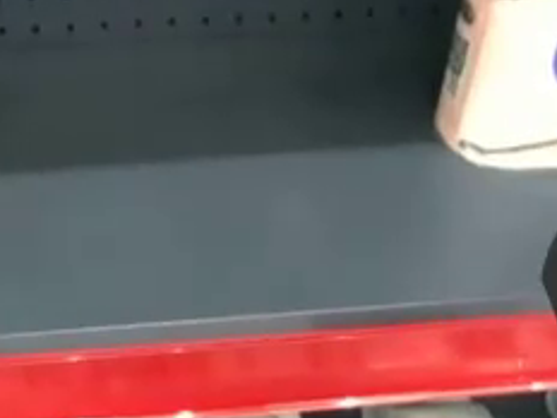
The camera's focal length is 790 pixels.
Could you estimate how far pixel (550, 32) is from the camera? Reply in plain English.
Somewhere near 42.2 cm.
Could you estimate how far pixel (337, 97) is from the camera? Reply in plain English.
Somewhere near 53.1 cm.
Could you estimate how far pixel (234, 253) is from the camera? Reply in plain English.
Somewhere near 40.7 cm.
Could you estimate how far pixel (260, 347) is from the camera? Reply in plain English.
Somewhere near 36.3 cm.
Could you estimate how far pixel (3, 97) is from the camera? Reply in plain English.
Somewhere near 52.3 cm.
